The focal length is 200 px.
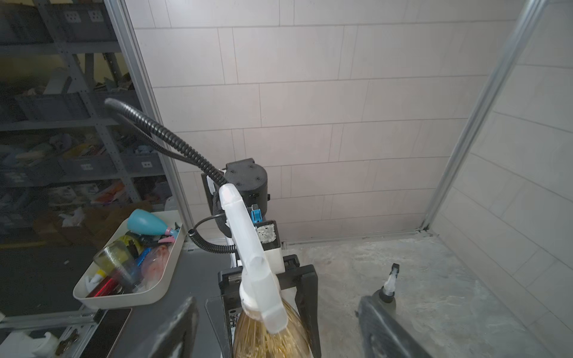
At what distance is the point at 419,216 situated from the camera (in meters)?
0.90

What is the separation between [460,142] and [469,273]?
43.0 centimetres

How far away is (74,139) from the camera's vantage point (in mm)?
1980

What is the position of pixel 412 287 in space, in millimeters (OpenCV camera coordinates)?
(449, 301, 664)

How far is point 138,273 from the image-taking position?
0.66 m

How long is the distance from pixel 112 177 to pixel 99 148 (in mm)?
301

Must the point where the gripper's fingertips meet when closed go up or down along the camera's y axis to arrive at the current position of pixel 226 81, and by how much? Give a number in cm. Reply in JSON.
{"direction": "up", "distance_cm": 33.9}

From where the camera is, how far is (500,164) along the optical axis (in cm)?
61.2

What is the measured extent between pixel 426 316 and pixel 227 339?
660mm

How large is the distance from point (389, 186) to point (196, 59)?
2.581 ft

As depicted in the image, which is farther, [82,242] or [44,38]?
[82,242]

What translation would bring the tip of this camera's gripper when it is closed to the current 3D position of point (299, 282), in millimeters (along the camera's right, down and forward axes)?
(26, 55, 152)

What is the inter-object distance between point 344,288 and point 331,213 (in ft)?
0.92

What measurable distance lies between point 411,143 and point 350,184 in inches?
9.73

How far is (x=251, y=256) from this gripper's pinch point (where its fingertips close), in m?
0.04

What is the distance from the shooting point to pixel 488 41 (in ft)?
1.86

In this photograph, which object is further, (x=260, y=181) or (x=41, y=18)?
(x=41, y=18)

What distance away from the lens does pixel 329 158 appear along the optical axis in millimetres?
722

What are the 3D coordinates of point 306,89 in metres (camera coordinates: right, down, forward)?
(0.087, -0.282, 0.600)

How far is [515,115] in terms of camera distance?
0.57 m

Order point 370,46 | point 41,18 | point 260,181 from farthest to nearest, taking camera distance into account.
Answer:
1. point 41,18
2. point 370,46
3. point 260,181

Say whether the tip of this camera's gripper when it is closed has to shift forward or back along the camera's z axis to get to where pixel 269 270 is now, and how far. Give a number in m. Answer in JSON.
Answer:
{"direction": "forward", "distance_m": 0.028}

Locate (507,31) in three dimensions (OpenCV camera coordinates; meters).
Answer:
(0.635, -0.410, 0.557)

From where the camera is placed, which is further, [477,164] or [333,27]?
[477,164]

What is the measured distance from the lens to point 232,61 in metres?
0.55

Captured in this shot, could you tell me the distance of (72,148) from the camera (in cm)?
190.5

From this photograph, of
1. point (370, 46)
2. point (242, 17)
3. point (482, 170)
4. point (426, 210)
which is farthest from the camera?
point (426, 210)
